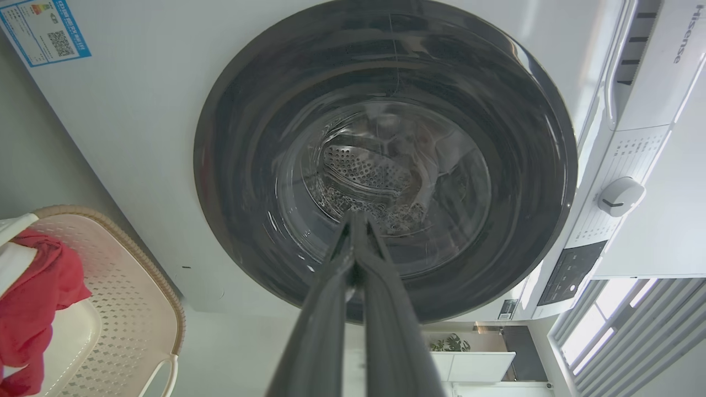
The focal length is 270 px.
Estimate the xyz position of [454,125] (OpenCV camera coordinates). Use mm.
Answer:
(125, -108, 332)

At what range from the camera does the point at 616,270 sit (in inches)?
16.59

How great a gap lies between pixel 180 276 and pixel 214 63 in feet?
1.52

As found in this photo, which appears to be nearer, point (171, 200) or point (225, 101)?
point (225, 101)

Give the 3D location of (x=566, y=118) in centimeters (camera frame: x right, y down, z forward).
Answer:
(22.5, -10.0, 27.7)

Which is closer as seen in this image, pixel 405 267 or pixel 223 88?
pixel 223 88

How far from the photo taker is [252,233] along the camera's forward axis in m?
0.42

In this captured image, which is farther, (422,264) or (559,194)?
(422,264)

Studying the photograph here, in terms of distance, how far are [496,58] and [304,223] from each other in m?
0.33

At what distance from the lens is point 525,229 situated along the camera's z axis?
364 millimetres

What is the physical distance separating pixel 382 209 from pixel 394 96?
18.2 centimetres

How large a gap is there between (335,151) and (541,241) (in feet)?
1.01

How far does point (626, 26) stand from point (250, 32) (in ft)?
1.23

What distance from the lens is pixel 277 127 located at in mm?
332

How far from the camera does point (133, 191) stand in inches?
16.86

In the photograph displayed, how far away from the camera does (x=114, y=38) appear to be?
28.4 centimetres

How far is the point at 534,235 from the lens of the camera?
364 mm

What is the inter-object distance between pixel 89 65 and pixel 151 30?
0.10 meters

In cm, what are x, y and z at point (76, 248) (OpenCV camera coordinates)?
(-35.9, 4.7, 33.1)

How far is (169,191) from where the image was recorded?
16.70 inches

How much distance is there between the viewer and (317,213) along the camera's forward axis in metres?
0.43
